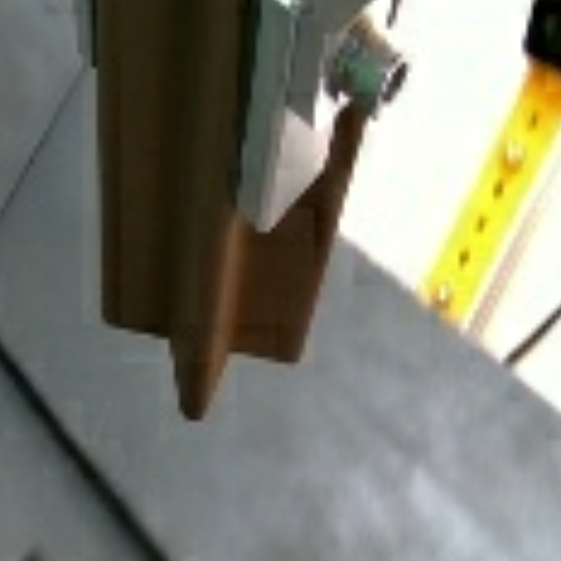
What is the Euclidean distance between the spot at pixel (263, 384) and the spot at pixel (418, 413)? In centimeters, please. The straight-line distance between the spot at pixel (263, 384) and the spot at pixel (418, 413) is 8.2 centimeters.
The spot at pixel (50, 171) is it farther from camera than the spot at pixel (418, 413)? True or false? true
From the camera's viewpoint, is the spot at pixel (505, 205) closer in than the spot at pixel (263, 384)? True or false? false
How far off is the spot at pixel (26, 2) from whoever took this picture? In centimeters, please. Along the camera's viewing axis, the spot at pixel (26, 2) is 52.7 centimeters out.
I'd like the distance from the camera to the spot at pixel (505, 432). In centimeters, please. The spot at pixel (505, 432) sits 41.9 centimeters from the camera.
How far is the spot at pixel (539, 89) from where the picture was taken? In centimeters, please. Relative to the camera, the spot at pixel (539, 89) sits at a depth of 50.9 centimeters.
